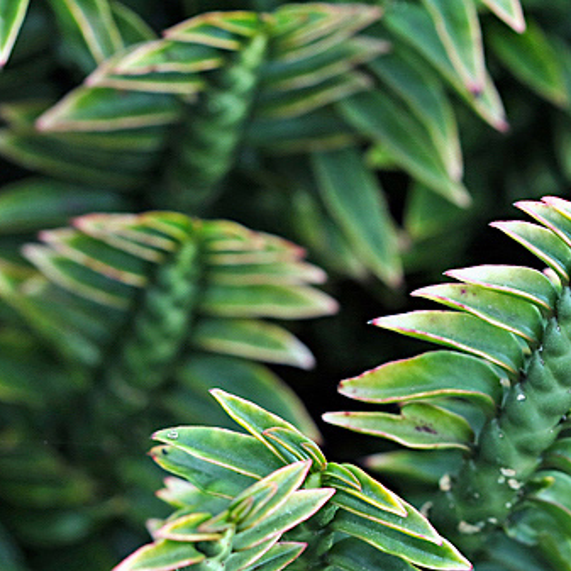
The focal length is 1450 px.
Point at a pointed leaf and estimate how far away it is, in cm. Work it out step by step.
Pixel: (426, 380)
Endpoints: (339, 385), (497, 375)
Size in the image = sqrt((497 - 339)^2 + (385 - 375)^2) = 158 px
True size: about 3.7 cm
Distance = focal length * true size / size in the image = 1450 * 3.7 / 158 = 34.0 cm
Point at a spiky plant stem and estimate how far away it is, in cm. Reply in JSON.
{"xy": [534, 402], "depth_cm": 33.4}
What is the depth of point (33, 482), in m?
0.474
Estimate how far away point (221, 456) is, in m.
0.322
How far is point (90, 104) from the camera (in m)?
0.434
